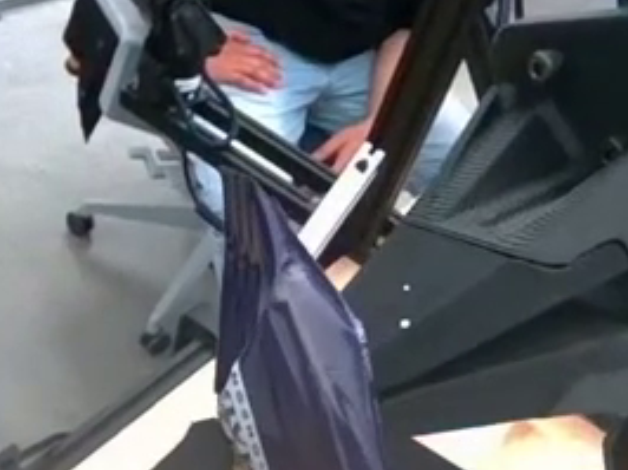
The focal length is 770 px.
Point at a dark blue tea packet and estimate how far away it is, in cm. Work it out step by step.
Location: (308, 376)
Opposite edges: (218, 408), (370, 373)
Size in the image = sqrt((370 - 218)^2 + (408 - 373)^2) = 156 px
Actual size ≈ 1.9 cm
Distance from the camera = focal length * actual size / size in the image = 770 * 1.9 / 156 = 9.4 cm
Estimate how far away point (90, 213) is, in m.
1.88
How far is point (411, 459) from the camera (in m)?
0.09
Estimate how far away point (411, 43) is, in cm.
55.7
